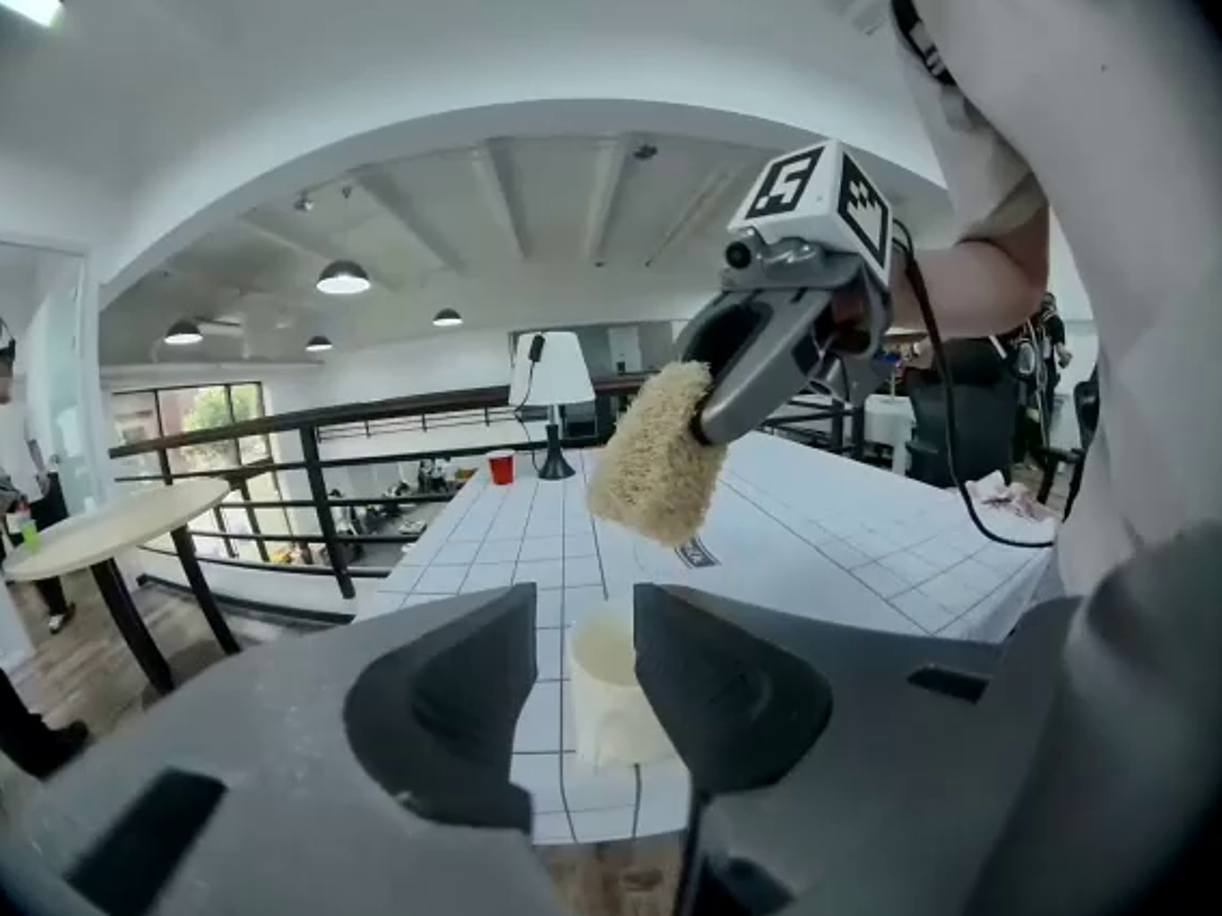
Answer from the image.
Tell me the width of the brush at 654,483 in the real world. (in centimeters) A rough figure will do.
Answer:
6 cm
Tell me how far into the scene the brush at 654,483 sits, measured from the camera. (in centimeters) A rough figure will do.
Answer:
15 cm
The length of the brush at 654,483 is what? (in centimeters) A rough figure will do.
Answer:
9 cm
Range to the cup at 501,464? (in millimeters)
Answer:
789 mm
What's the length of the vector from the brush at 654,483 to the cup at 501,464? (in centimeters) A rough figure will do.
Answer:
68 cm
